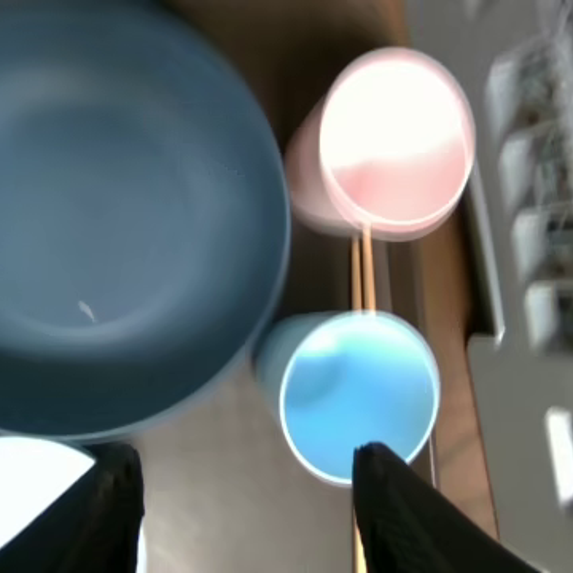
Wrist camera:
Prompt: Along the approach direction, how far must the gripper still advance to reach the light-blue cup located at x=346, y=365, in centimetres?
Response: Roughly 18.3 centimetres.

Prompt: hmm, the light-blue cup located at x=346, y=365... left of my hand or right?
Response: The light-blue cup located at x=346, y=365? right.

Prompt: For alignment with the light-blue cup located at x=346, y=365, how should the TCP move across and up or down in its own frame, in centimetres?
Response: The gripper should go 5.8 centimetres right and 10.4 centimetres down.

